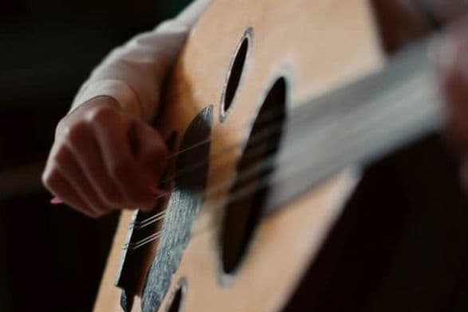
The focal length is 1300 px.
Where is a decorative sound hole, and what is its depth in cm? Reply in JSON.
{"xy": [252, 179], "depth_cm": 68.3}
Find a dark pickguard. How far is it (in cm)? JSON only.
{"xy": [179, 211], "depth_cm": 80.2}
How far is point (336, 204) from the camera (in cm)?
60.1
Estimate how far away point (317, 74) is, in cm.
65.5
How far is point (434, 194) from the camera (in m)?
0.597
